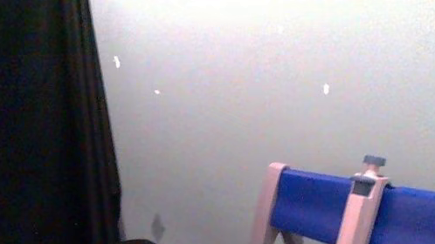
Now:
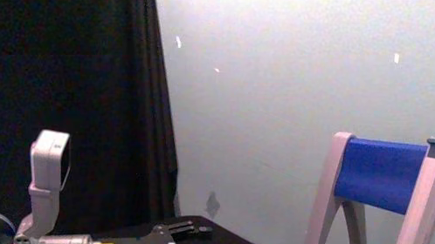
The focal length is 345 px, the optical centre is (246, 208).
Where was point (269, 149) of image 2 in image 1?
[211, 172]
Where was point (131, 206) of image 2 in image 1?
[71, 230]
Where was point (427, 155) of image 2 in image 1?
[352, 191]
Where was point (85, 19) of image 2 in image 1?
[12, 35]
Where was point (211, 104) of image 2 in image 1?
[152, 125]
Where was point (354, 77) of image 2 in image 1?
[288, 104]
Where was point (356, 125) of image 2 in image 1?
[290, 153]
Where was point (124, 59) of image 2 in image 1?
[58, 77]
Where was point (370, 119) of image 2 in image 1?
[305, 146]
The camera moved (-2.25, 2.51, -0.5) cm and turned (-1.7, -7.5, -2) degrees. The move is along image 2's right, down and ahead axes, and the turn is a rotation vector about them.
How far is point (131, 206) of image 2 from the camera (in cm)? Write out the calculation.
In image 1: (71, 230)
Lens distortion: small
Without the rotation = (71, 230) rotated by (1.7, 7.5, 2) degrees = (124, 214)
Shift in y = 214 − 206 = 8 px, too small to triangulate
Depth ≈ 102.7 cm
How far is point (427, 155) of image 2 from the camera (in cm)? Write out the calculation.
In image 1: (352, 191)
Lens distortion: small
Without the rotation = (352, 191) rotated by (1.7, 7.5, 2) degrees = (405, 184)
Shift in y = 184 − 155 = 29 px
Pixels from centre = 184 − 208 = -24 px
Depth = (focal length × move down − pixels from centre × move ahead) / shift = (345 × 2.51 − (-24) × (-0.5)) / 29 = (865.95 − 12) / 29 = 853.95 / 29 = 29.4 cm
